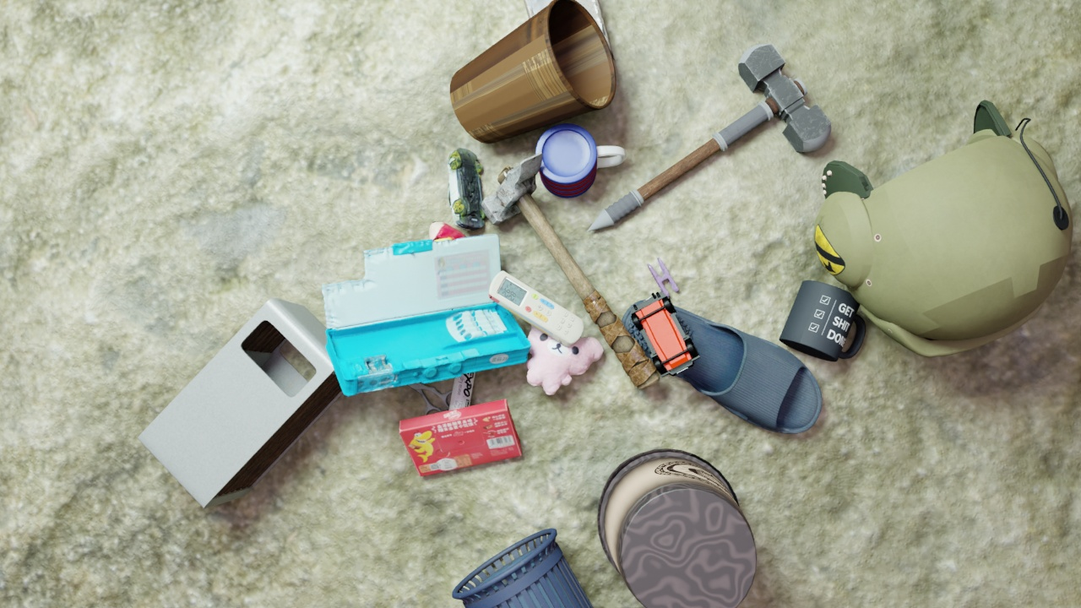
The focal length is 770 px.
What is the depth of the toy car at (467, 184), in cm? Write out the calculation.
Edge pixels: (463, 148), (468, 230)
Real span ≈ 10.6 cm
Apparent span = √((468 − 463)² + (230 − 148)²) = 82 px
Distance from the camera = focal length × real span ÷ apparent span = 770 × 10.6 ÷ 82 = 99.5 cm
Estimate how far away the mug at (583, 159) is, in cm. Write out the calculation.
Edge pixels: (535, 150), (624, 150)
Real span ≈ 11.2 cm
Apparent span = 624 − 535 = 89 px
Distance from the camera = focal length × real span ÷ apparent span = 770 × 11.2 ÷ 89 = 96.9 cm
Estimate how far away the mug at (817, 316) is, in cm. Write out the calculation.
Edge pixels: (791, 309), (864, 339)
Real span ≈ 9.6 cm
Apparent span = √((864 − 791)² + (339 − 309)²) = 79 px
Distance from the camera = focal length × real span ÷ apparent span = 770 × 9.6 ÷ 79 = 93.6 cm
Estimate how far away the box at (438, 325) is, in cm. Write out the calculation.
Edge pixels: (329, 357), (513, 317)
Real span ≈ 22.5 cm
Apparent span = √((513 − 329)² + (357 − 317)²) = 188 px
Distance from the camera = focal length × real span ÷ apparent span = 770 × 22.5 ÷ 188 = 92.2 cm
